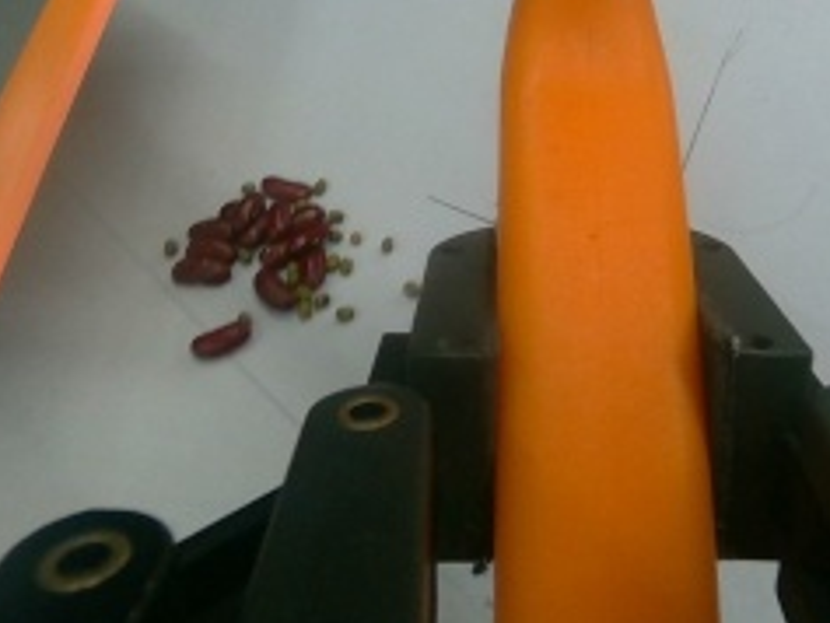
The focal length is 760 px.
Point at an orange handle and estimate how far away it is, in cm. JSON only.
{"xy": [607, 603], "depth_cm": 7.2}
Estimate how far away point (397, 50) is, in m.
0.30
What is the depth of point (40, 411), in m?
0.21
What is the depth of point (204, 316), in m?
0.23
